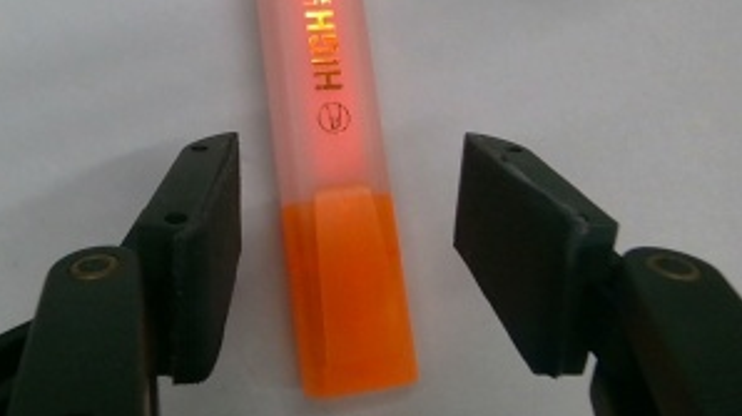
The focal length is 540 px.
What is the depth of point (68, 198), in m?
0.118
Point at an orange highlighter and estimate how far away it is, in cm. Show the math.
Location: (337, 203)
Edges: (273, 138), (377, 123)
Size in pixels = √((377 - 273)² + (138 - 123)²) = 105 px
Physical size ≈ 2.4 cm
Depth = focal length · physical size / size in pixels = 540 · 2.4 / 105 = 12.3 cm
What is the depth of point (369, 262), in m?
0.117
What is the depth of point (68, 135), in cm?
12.1
